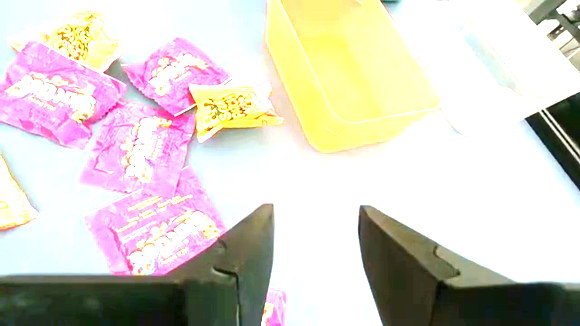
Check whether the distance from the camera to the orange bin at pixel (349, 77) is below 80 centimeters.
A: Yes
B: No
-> A
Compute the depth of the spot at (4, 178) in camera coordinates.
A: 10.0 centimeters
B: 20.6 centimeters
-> B
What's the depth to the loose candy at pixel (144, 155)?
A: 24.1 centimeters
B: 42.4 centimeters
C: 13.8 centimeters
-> A
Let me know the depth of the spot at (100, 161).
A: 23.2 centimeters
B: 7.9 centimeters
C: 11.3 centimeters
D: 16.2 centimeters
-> A
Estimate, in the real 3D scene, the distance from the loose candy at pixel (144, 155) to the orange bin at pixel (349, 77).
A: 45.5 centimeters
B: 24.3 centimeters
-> B
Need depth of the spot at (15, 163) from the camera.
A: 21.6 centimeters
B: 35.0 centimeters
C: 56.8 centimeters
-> A
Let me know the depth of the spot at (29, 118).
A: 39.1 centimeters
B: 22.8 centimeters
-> B
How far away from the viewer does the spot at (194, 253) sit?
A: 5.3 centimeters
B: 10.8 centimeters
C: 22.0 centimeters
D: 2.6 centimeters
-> C
